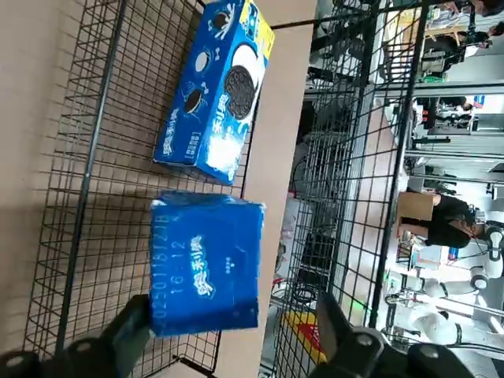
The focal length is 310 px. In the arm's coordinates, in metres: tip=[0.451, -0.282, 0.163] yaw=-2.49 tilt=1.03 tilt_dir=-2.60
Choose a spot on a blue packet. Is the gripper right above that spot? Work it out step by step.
Blue packet: at (207, 264)
Spot straight below the gripper: (71, 240)
Gap right in the image ≈ -0.022 m, after correcting for the viewing angle (in raw pixels, the point is right of the landing spot)
Gap up in the image ≈ 0.027 m, after correcting for the viewing angle (in raw pixels, the point is below the landing spot)
Image right, in the arm's axes = (cos(yaw), sin(yaw)) = (cos(-2.49), sin(-2.49)) = (-0.795, -0.606)
Image up, in the arm's axes = (-sin(yaw), cos(yaw)) = (0.606, -0.795)
Move = gap right × image right + gap up × image up = -0.022 × (-0.795, -0.606) + 0.027 × (0.606, -0.795) = (0.034, -0.008) m
Goal = tip + move = (0.451, -0.282) + (0.034, -0.008) = (0.485, -0.290) m
Distance to move = √(0.034² + (-0.008)²) = 0.035 m
Lined up (within 0.02 m)? 0.035 ≥ 0.02, so no
